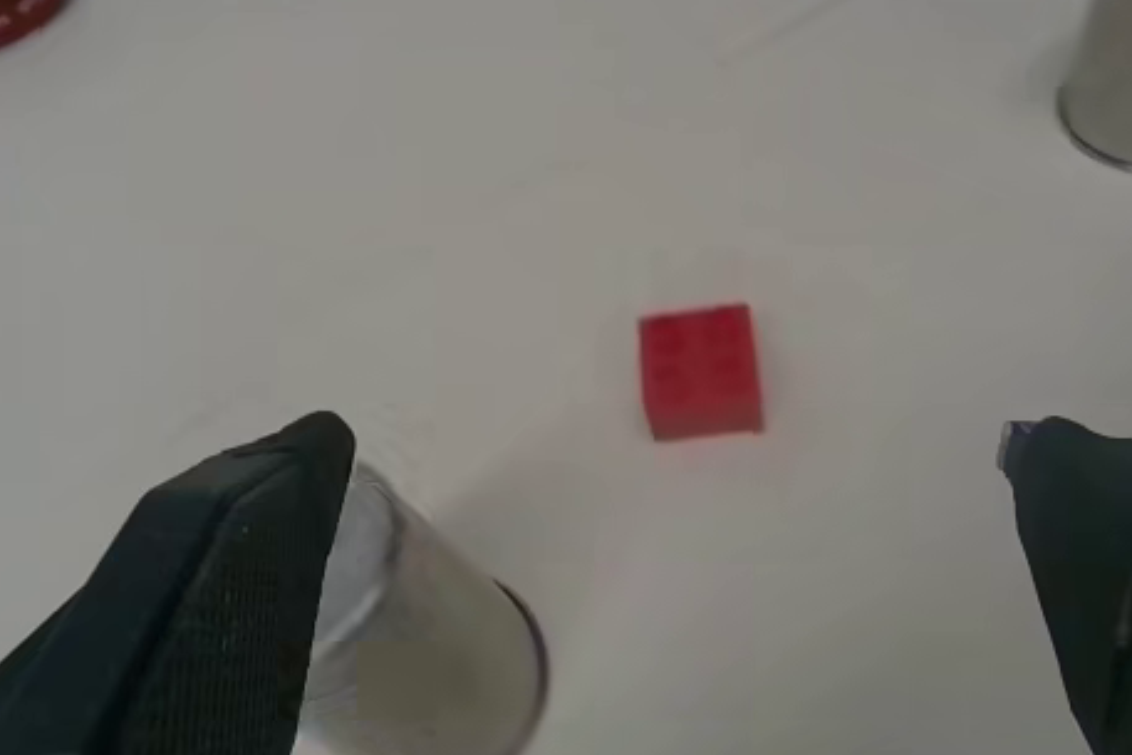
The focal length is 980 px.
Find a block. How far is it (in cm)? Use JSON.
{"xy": [697, 352], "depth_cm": 25.9}
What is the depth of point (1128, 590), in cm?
7.6
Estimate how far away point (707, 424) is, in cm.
26.1
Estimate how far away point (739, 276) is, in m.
0.295
